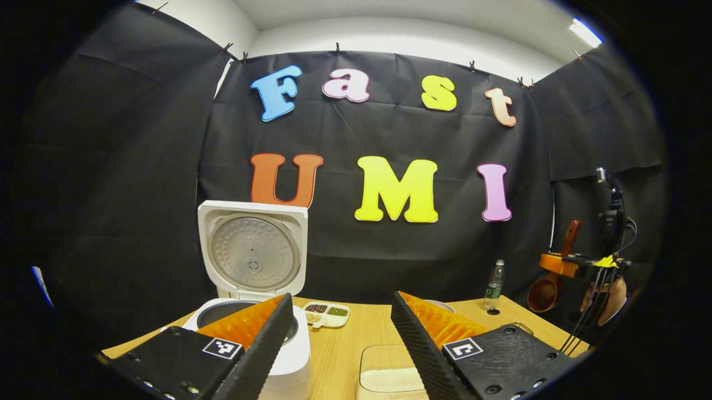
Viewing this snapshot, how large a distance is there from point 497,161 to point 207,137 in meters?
1.315

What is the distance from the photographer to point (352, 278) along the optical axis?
0.799m

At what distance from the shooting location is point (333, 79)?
87.6 centimetres

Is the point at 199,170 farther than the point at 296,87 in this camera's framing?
No

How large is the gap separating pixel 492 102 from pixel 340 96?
0.761 metres

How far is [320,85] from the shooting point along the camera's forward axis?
874 mm

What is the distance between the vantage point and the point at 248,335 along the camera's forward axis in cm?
8.0

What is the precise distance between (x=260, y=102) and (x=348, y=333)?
3.622 ft

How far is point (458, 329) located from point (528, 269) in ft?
3.322

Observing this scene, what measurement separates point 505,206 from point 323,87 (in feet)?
3.339

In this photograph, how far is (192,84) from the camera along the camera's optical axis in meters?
0.621

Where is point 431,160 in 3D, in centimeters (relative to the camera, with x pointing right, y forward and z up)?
(31.8, 85.9, 18.8)

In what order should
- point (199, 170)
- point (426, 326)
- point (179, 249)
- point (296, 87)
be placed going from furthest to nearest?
point (296, 87) → point (199, 170) → point (179, 249) → point (426, 326)

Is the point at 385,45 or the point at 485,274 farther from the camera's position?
the point at 385,45

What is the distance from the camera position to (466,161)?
0.837 m

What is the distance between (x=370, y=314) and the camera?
61.0cm

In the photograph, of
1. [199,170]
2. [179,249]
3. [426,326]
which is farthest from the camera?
[199,170]

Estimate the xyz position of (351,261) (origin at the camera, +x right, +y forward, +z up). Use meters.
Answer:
(-0.016, 0.809, -0.271)

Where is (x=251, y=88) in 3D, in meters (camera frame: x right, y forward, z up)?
(-0.513, 0.856, 0.632)

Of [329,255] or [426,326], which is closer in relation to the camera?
[426,326]

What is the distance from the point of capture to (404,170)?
2.813ft

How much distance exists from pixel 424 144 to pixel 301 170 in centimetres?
53.2

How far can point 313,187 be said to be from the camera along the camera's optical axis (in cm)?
84.4
